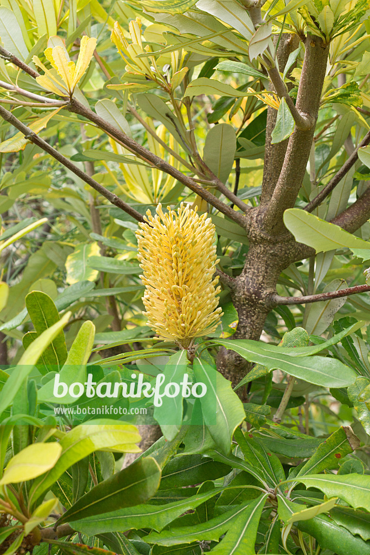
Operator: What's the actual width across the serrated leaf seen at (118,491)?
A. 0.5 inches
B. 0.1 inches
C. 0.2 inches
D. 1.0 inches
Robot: D. 1.0 inches
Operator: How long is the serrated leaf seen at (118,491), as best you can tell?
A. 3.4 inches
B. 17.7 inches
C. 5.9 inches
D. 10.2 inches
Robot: A. 3.4 inches
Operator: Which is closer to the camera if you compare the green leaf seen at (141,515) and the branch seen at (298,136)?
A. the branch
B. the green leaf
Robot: B. the green leaf
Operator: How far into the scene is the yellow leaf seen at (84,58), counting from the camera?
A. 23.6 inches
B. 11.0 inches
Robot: A. 23.6 inches
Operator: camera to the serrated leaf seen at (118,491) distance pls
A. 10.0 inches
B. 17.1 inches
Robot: B. 17.1 inches
